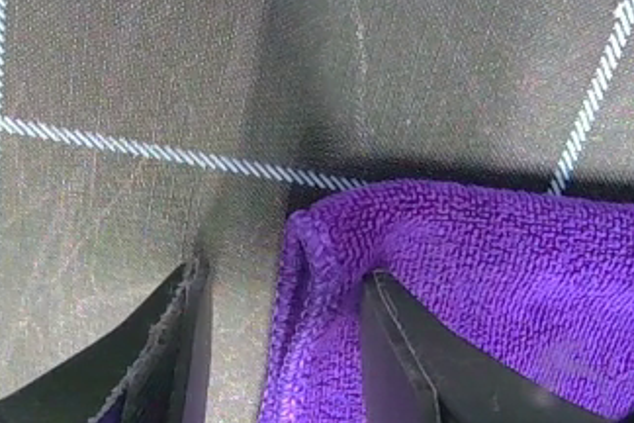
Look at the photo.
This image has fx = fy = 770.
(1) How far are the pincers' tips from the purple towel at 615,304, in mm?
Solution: 65 mm
